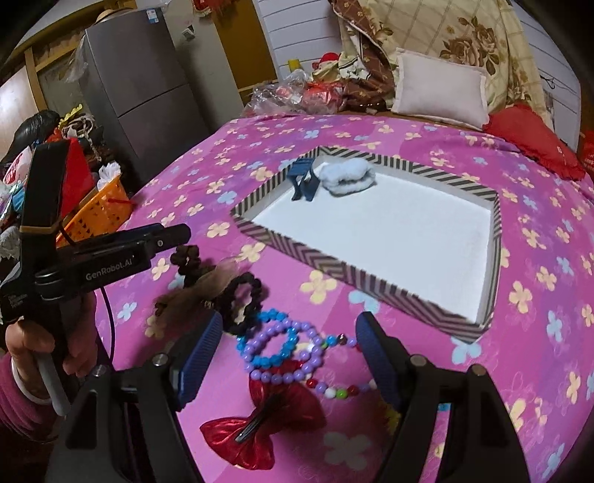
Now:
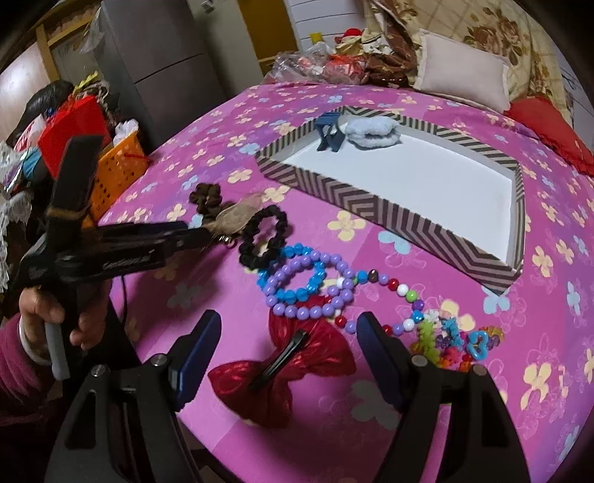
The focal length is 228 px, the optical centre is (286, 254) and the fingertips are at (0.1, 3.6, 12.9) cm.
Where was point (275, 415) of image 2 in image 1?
[259, 461]
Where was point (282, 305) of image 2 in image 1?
[258, 371]
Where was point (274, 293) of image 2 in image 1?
[251, 360]
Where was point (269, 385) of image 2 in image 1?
[253, 436]
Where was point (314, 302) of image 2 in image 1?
[287, 368]
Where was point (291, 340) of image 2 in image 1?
[269, 400]
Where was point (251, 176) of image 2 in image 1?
[229, 230]
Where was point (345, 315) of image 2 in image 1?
[316, 377]
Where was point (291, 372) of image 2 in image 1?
[271, 427]
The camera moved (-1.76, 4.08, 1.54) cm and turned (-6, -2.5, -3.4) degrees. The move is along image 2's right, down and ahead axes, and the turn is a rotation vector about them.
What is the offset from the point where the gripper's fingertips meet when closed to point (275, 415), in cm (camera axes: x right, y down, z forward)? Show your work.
Same point in image 1: (259, 461)
Lens distortion: too large to triangulate
Depth by eye ≈ 12.4 cm
Right of the camera ≈ -0.7 cm
Down from the camera ≈ 10.8 cm
From the fingertips = (right, down, depth) - fingertips = (-0.7, 10.8, 12.4) - (0.1, 3.6, 12.9) = (-0.8, 7.2, -0.5) cm
If I closed now, would that point be between the fingertips? no
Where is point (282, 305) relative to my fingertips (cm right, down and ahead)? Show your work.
Same point in image 1: (258, 371)
Lens distortion: too large to triangulate
Depth by eye ≈ 16.5 cm
Right of the camera = (x - centre x) × depth / focal length = (282 - 286) × 16.5 / 228 = -0.3 cm
Down from the camera = (y - centre y) × depth / focal length = (305 - 254) × 16.5 / 228 = 3.7 cm
From the fingertips = (right, down, depth) - fingertips = (-0.3, 3.7, 16.5) - (0.1, 3.6, 12.9) = (-0.4, 0.1, 3.6) cm
If I closed now, would that point be between the fingertips? no
